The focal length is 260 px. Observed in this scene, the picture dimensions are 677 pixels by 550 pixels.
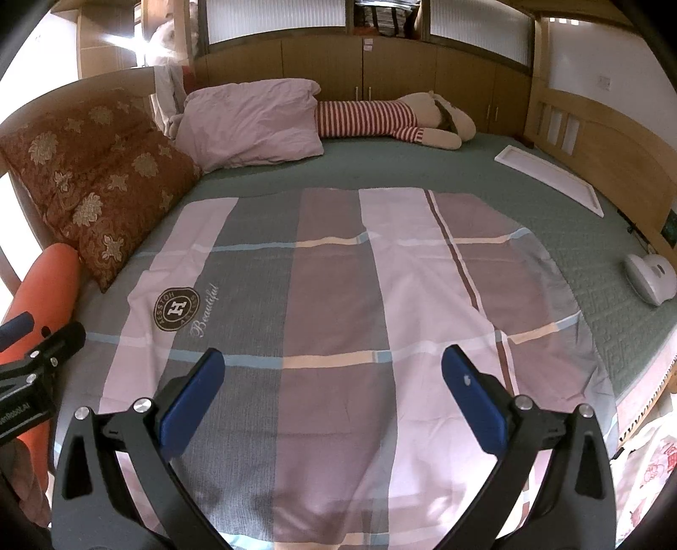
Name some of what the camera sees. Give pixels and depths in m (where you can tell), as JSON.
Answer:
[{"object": "plaid blanket", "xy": [338, 297], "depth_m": 0.343}, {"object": "green bed", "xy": [402, 170], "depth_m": 0.648}, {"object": "patterned bag", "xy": [647, 474]}]

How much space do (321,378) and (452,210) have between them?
42.0 centimetres

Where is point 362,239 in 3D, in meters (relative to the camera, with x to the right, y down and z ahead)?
(0.044, -0.060, 0.426)

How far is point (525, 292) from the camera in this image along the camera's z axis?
328mm

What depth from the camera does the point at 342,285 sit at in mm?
358

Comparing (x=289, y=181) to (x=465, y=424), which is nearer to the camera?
(x=465, y=424)

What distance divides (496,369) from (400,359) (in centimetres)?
12.1

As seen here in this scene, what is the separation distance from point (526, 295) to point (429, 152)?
2.090 ft

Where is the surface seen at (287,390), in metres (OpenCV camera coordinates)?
(-0.050, 0.121, 0.252)

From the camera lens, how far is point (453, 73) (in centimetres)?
94.3

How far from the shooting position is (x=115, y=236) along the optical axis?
1.202 ft

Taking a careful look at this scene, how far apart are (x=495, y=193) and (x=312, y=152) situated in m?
0.54

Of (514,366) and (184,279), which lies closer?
(514,366)

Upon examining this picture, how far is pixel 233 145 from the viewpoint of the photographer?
0.67 metres

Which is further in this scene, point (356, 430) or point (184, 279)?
point (184, 279)

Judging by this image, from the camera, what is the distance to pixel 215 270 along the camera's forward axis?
1.259ft

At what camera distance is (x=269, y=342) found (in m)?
0.29

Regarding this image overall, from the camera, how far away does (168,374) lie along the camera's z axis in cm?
25.6
